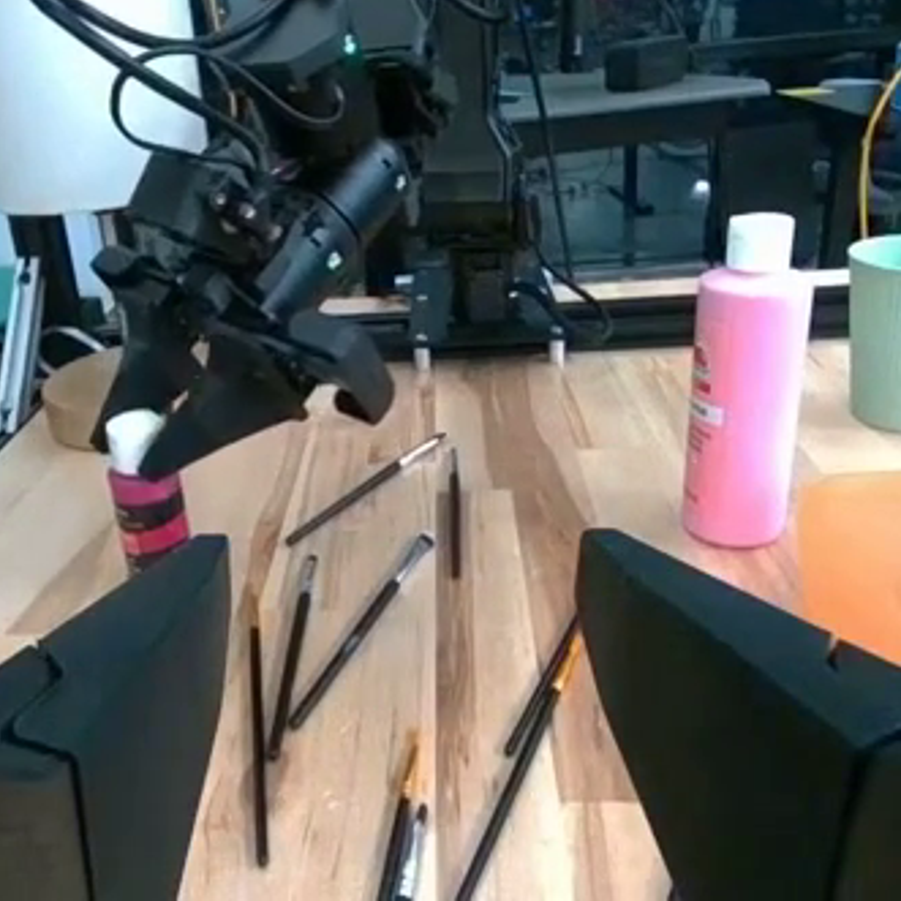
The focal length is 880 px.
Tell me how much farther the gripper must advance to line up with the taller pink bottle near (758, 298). 29 centimetres
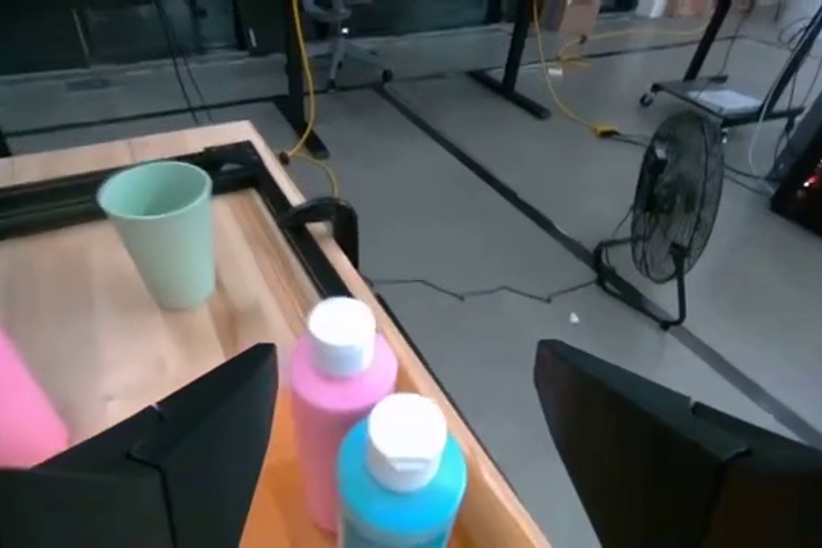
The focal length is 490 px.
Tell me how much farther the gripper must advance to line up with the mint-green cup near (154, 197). 31 centimetres
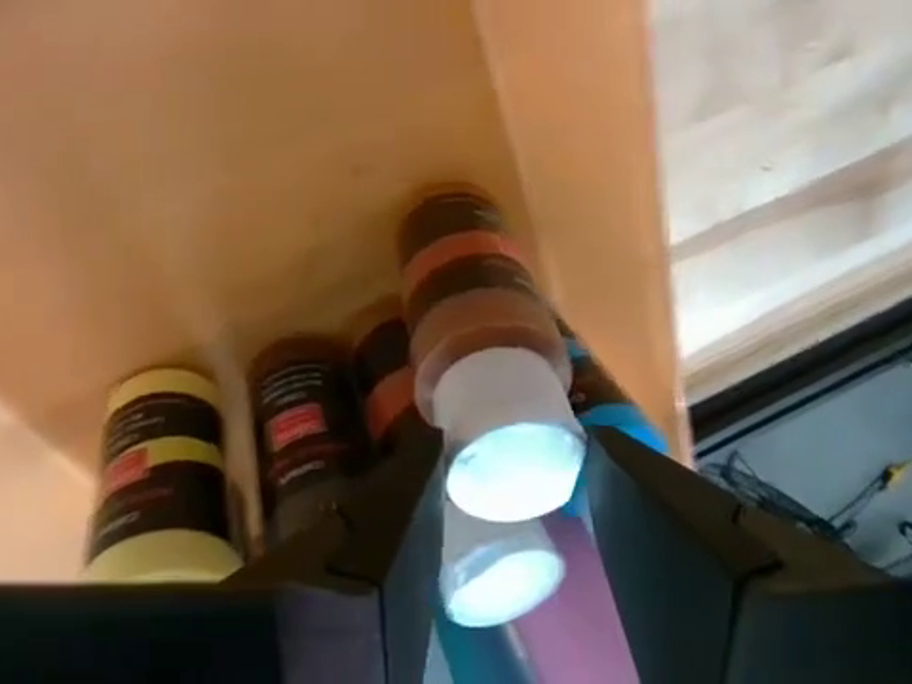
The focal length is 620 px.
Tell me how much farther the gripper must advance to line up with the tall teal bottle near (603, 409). 5 centimetres
